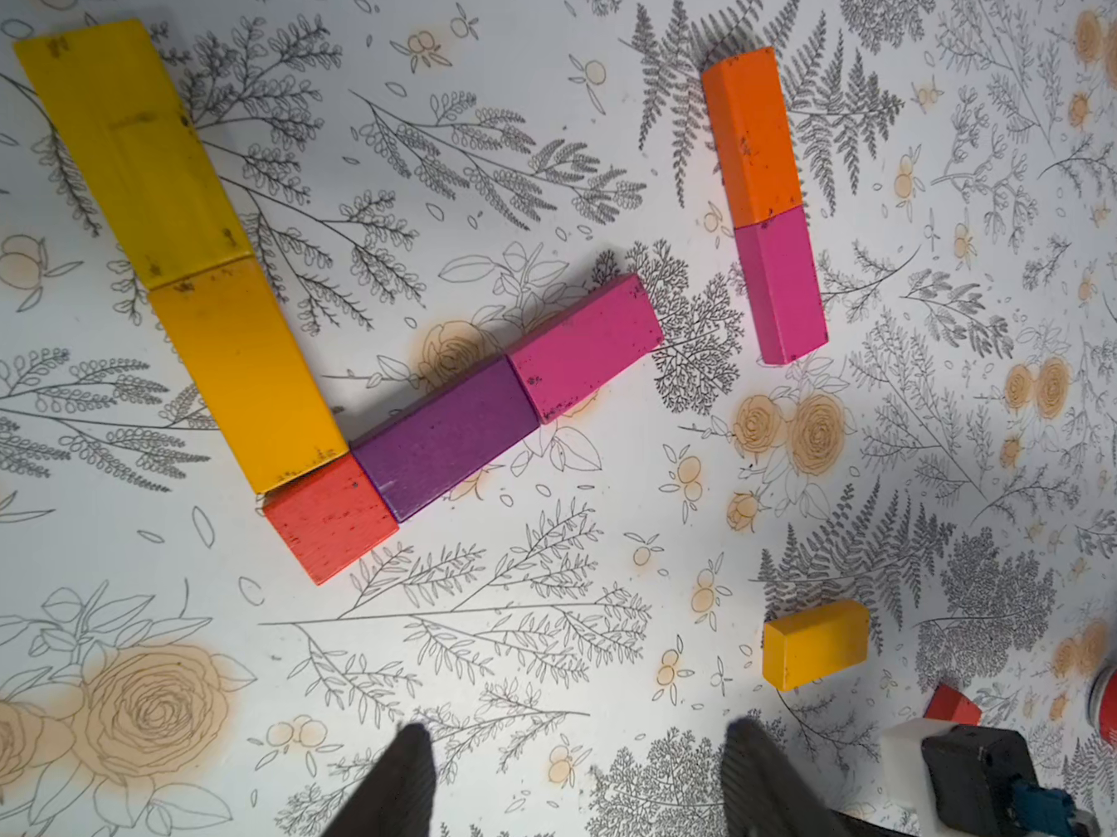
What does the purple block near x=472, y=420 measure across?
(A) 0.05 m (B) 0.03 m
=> B
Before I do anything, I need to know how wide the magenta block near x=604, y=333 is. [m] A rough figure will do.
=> 0.03 m.
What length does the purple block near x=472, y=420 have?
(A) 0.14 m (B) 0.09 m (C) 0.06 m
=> C
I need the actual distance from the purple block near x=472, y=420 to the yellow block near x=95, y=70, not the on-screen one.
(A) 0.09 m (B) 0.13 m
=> B
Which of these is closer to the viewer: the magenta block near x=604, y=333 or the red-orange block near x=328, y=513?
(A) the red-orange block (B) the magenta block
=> A
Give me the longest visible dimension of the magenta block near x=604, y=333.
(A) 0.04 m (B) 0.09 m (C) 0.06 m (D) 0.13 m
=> C
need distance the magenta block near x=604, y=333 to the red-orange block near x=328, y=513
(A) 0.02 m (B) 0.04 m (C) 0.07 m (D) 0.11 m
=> D
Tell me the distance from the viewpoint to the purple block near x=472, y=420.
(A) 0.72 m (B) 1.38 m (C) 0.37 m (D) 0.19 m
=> D
